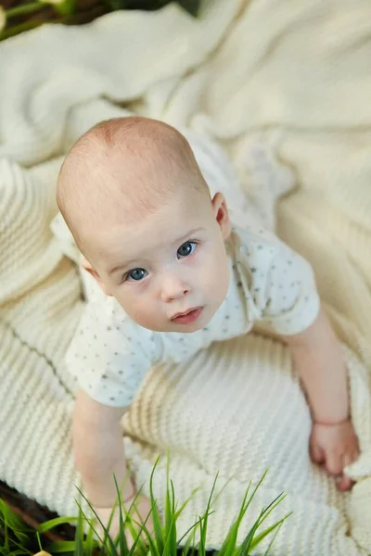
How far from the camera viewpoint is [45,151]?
1.16 metres

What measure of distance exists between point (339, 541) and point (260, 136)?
27.1 inches

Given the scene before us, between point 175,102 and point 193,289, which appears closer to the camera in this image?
point 193,289

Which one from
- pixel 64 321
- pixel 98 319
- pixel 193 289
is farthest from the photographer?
pixel 64 321

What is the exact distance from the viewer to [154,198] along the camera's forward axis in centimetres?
64

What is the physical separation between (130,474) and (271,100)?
0.69 meters

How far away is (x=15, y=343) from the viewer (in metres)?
1.00

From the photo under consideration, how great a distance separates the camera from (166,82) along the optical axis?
1.19m

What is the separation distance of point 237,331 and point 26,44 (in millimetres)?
649

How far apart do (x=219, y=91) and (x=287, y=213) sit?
0.27m

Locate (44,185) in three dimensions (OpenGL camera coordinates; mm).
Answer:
(-241, 157, -1105)

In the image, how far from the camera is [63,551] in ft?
2.77

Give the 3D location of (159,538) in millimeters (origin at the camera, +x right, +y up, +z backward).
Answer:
(-29, -288, -714)

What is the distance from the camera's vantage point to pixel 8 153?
112 centimetres

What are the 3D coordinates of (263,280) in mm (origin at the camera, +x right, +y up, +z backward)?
(101, -3, -834)

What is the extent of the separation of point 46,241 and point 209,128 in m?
0.36

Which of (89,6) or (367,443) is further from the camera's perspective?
(89,6)

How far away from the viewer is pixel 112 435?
86 centimetres

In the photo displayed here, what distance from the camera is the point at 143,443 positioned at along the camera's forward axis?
0.99 metres

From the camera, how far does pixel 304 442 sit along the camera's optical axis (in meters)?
0.95

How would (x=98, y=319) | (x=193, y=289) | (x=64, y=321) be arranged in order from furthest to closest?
(x=64, y=321) > (x=98, y=319) > (x=193, y=289)

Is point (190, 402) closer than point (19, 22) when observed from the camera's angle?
Yes

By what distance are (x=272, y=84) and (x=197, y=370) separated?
544 millimetres
